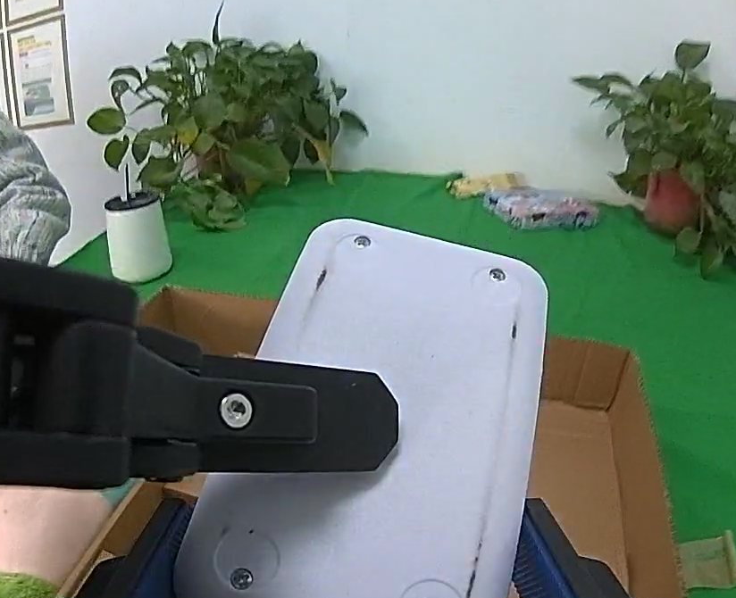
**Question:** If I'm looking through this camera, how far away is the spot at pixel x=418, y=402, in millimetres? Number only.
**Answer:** 116

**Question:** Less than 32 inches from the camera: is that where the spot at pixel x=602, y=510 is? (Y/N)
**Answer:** Y

